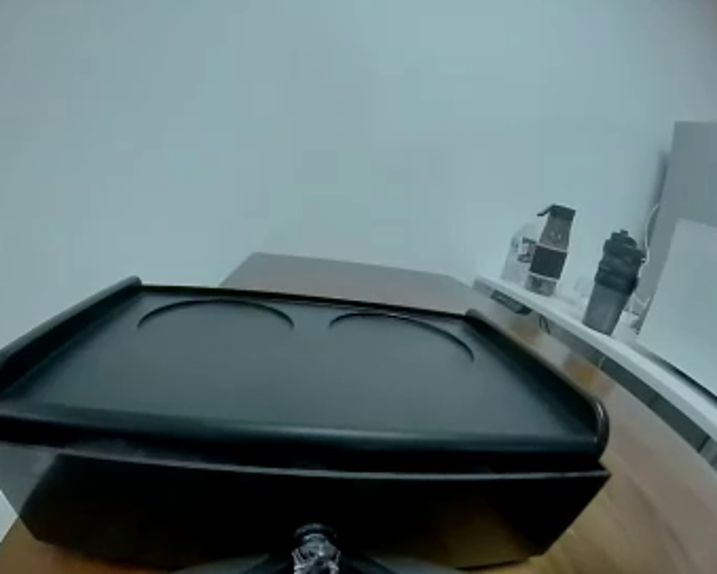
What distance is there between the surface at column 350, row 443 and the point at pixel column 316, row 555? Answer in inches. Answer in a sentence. It comes to 1.6 inches.
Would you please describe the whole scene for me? A black, box-like object with a raised rim and two curved outlines on its top sits on a brown wooden surface, with a small clear knob-like piece at its front. To the right, a white surface holds a few bottle-like containers, including dark ones. A plain pale wall fills the background.
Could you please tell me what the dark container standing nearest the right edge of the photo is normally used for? It looks like a bottle or shaker, which is normally used for holding and carrying a drink.
